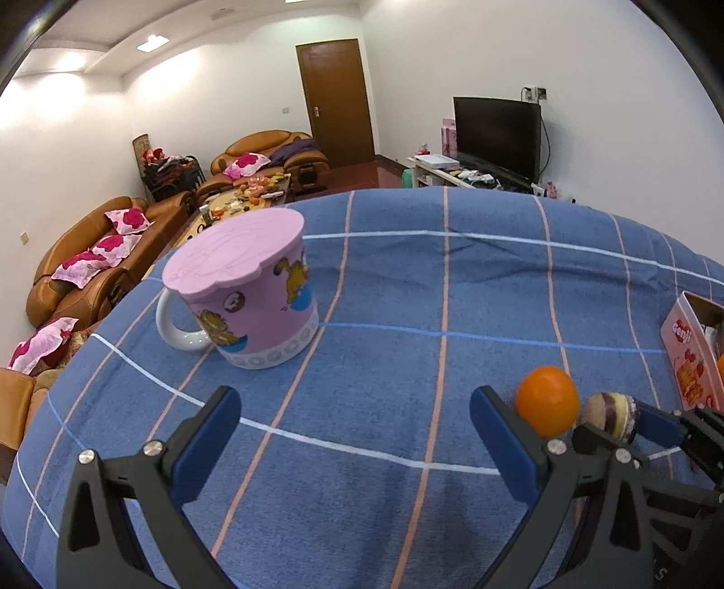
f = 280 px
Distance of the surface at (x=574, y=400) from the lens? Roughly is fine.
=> 10 centimeters
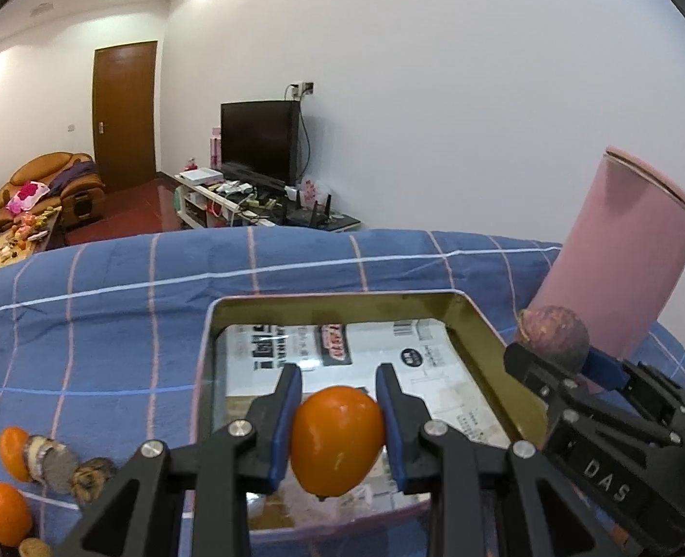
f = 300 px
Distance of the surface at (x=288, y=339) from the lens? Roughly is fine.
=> 22 centimeters
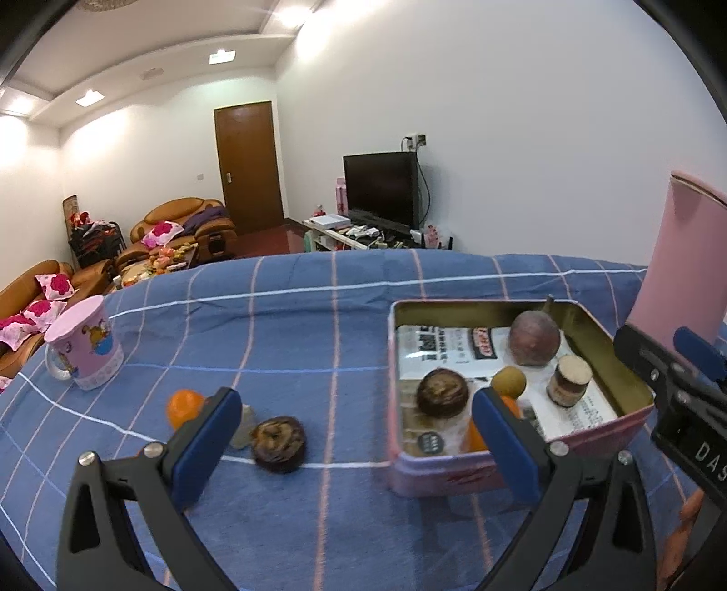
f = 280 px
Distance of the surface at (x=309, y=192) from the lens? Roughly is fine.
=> 315 centimeters
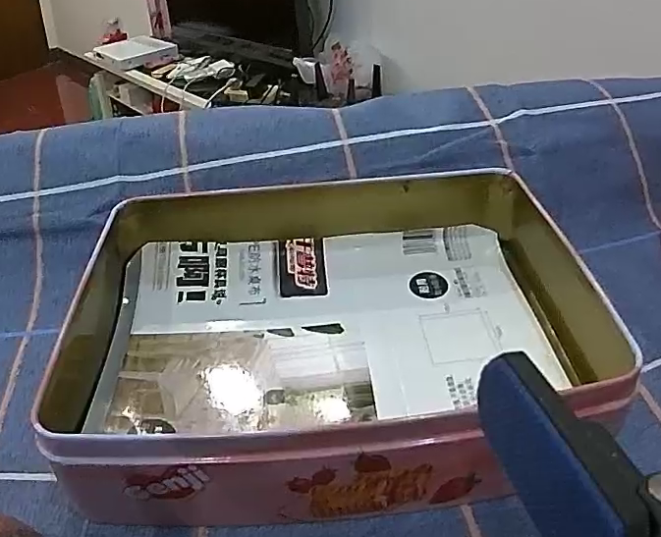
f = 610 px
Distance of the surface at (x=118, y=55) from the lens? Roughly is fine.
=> 197 centimeters
